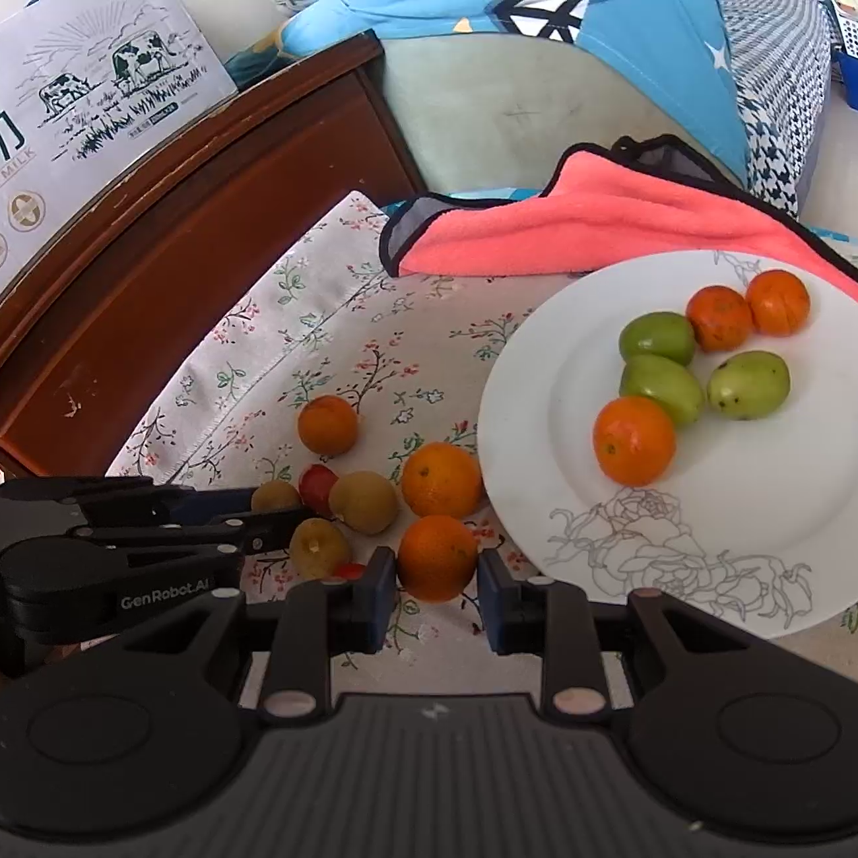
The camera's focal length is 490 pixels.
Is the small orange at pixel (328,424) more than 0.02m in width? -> yes
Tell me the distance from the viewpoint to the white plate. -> Approximately 0.146m.
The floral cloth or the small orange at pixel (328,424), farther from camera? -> The floral cloth is more distant.
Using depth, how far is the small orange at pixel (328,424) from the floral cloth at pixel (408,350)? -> Looks like 0.074m.
